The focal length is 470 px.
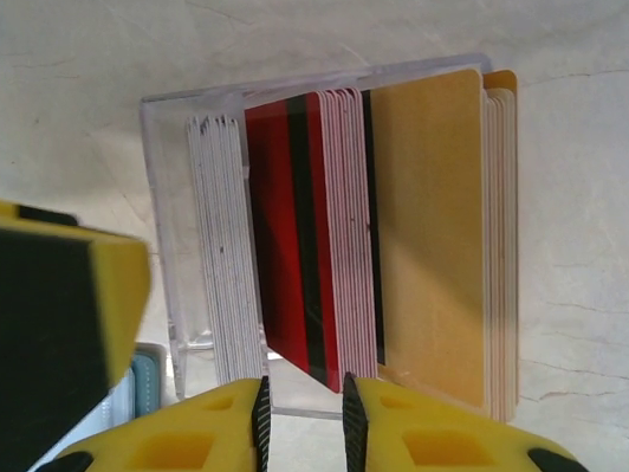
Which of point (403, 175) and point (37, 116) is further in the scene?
point (37, 116)

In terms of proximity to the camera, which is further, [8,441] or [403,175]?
[403,175]

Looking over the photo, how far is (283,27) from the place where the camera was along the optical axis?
0.175 metres

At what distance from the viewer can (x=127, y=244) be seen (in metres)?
0.111

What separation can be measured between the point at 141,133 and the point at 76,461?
0.496 ft

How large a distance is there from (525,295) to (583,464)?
79 mm

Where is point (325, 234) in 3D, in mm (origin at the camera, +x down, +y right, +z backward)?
(0, 3, -127)

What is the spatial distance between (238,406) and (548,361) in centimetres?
16.0

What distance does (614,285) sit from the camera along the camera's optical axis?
7.27 inches

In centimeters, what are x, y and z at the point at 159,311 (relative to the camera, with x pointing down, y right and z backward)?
(3.3, -6.8, -20.2)

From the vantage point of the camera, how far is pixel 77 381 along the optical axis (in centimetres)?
9.8

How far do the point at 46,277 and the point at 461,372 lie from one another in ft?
0.329

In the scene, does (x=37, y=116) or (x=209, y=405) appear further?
(x=37, y=116)

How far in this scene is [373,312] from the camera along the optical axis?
130 millimetres

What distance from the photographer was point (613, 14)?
16.6cm

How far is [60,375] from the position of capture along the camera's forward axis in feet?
0.308

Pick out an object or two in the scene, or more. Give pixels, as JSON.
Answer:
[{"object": "clear plastic box", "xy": [180, 238]}]

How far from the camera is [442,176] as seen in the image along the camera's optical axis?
11.4 cm
